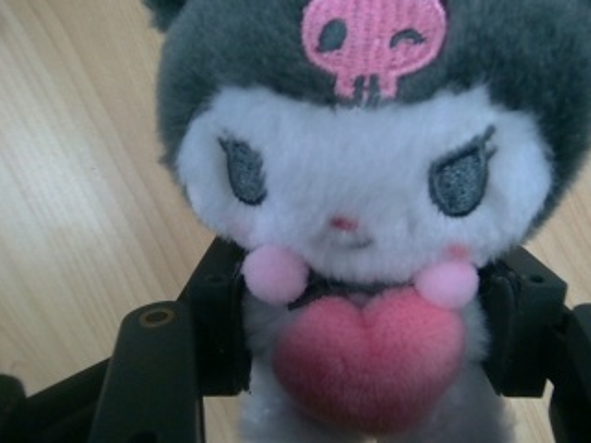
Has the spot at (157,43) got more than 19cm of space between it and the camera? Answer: Yep
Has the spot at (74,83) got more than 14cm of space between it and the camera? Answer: Yep
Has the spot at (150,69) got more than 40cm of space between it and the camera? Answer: Nope
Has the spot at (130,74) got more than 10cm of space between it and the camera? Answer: Yep
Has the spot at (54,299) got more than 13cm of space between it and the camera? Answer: Yep
